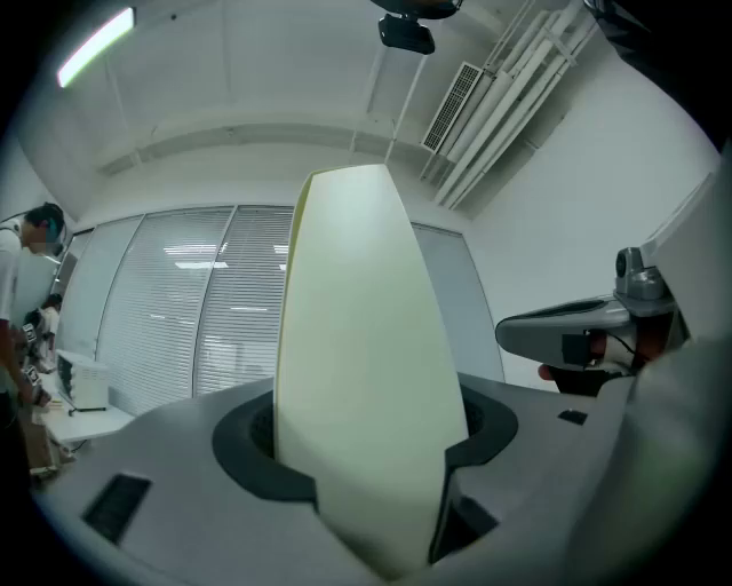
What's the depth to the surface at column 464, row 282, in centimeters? Approximately 139.8 cm.
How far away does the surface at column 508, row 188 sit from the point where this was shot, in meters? Estimated at 1.236 m.
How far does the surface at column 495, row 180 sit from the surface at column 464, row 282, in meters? Just about 1.243 m.
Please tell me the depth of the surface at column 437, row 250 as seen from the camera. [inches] Approximately 56.7 in.
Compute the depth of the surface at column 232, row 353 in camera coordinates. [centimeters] 73.4 cm, roughly.
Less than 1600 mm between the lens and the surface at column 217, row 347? yep
